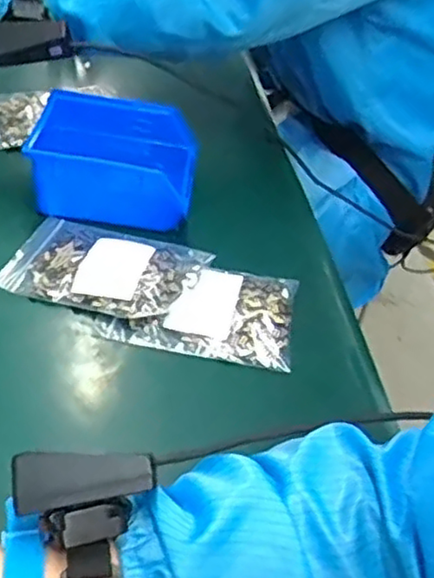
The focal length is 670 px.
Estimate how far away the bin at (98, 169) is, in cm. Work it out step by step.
Edges: (21, 147), (195, 172)
Real size ≈ 15.8 cm
Size in pixels = √((195 − 21)² + (172 − 147)²) = 176 px
Depth = focal length × real size ÷ size in pixels = 670 × 15.8 ÷ 176 = 60.1 cm
